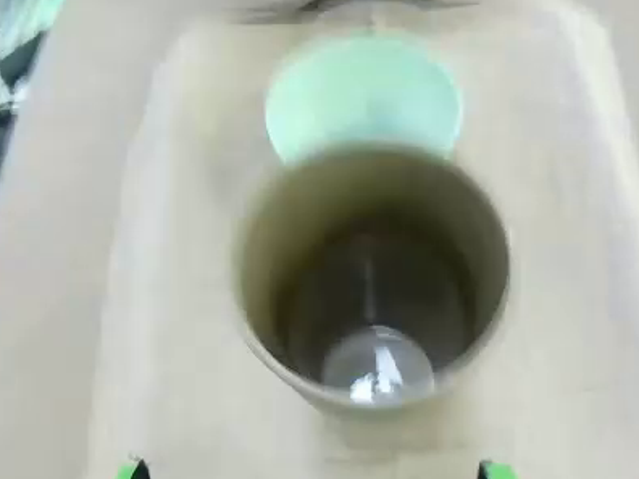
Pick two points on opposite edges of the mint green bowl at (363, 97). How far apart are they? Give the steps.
Physical span ≈ 11.3 cm
Opposite edges: (265, 100), (459, 91)
Span in pixels = √((459 - 265)² + (100 - 91)²) = 194 px
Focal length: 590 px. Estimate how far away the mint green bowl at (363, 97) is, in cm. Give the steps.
Depth = focal length × physical span / span in pixels = 590 × 11.3 / 194 = 34.4 cm
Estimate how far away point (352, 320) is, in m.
0.28
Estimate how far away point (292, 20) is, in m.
0.40
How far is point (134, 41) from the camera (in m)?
0.46
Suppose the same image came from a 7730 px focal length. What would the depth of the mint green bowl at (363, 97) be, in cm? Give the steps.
Depth = focal length × physical span / span in pixels = 7730 × 11.3 / 194 = 450.3 cm
